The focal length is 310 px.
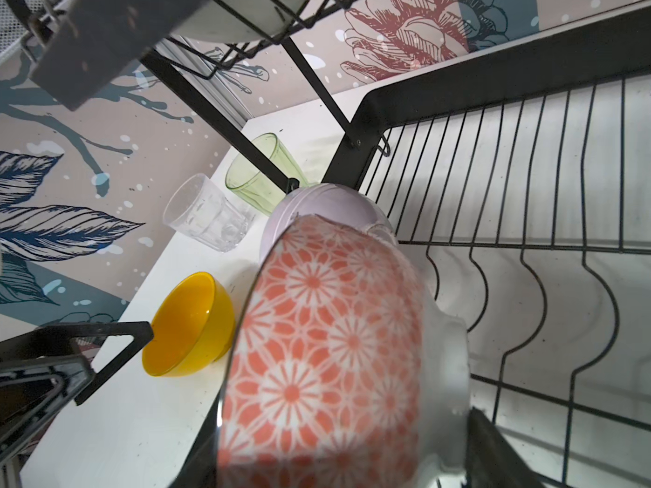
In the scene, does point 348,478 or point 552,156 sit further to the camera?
point 552,156

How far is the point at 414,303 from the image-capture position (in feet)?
0.281

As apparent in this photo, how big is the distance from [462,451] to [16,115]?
0.749 meters

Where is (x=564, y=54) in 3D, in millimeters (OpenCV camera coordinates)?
(189, -141, 229)

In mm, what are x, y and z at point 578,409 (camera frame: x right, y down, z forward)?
(138, 85, 157)

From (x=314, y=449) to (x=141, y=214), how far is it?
0.727 metres

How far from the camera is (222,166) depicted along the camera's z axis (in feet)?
2.299

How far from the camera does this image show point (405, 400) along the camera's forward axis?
2.87 inches

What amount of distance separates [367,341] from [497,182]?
0.788ft

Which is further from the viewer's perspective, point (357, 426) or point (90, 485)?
point (90, 485)

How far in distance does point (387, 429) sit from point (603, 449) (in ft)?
0.539

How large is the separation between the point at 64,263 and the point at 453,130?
67.9 cm

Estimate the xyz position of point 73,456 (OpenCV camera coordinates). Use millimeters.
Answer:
(-341, 272, 464)

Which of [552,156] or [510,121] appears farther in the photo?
[510,121]

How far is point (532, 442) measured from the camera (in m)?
0.167

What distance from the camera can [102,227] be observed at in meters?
0.644

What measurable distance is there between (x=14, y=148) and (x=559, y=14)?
80.8 cm

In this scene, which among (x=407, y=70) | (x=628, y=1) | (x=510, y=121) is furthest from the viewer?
(x=407, y=70)

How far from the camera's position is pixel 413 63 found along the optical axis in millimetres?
484

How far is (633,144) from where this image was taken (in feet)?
0.668

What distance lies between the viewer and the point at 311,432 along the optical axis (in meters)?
0.067

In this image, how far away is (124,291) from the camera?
0.674 m

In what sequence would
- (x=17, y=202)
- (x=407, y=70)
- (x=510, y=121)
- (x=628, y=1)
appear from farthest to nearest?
(x=17, y=202)
(x=407, y=70)
(x=628, y=1)
(x=510, y=121)
